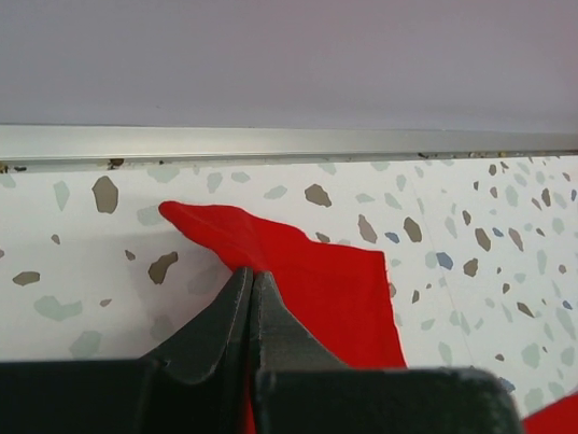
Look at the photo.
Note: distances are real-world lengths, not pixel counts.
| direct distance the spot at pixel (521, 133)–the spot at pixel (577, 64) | 11.1 cm |
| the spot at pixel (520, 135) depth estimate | 40.6 cm |
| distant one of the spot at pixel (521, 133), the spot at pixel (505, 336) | the spot at pixel (521, 133) |
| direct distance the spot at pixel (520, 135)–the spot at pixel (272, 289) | 37.7 cm |
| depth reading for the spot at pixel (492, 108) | 33.9 cm |
